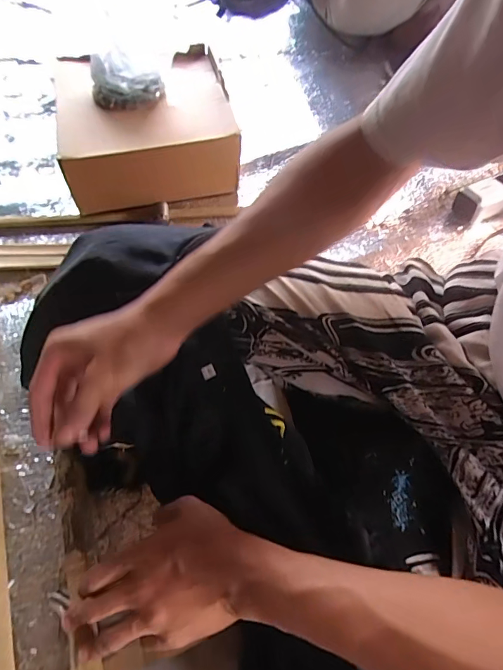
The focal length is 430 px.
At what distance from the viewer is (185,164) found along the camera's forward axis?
24.75 inches

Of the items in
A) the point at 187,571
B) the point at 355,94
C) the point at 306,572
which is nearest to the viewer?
the point at 306,572

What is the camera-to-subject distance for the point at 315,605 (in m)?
0.296

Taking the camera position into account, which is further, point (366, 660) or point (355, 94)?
point (355, 94)

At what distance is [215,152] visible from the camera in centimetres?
62.3

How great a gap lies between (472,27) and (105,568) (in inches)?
18.36

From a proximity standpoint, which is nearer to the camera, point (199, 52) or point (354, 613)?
point (354, 613)

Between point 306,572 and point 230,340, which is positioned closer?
point 306,572

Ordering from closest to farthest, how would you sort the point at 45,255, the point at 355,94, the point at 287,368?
the point at 287,368 < the point at 45,255 < the point at 355,94

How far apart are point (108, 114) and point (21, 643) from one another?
66.9cm

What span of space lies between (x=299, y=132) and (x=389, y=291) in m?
0.679

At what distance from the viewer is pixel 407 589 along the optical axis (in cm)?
28.0

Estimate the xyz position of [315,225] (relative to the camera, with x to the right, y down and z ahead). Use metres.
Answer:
(0.055, -0.094, 0.369)

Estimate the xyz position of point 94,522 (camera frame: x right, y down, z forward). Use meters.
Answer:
(-0.169, 0.201, 0.460)

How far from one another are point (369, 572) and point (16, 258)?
58.3 centimetres

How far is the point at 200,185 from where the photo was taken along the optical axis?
2.177 ft

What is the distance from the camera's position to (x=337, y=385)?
1.376 ft

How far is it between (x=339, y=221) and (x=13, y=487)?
440mm

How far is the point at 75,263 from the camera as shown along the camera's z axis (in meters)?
0.449

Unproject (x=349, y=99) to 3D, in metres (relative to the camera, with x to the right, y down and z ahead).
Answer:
(0.176, -0.423, 0.771)

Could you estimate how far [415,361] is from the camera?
1.294 feet

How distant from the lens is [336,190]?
14.18 inches

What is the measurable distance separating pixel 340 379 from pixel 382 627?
0.670 ft
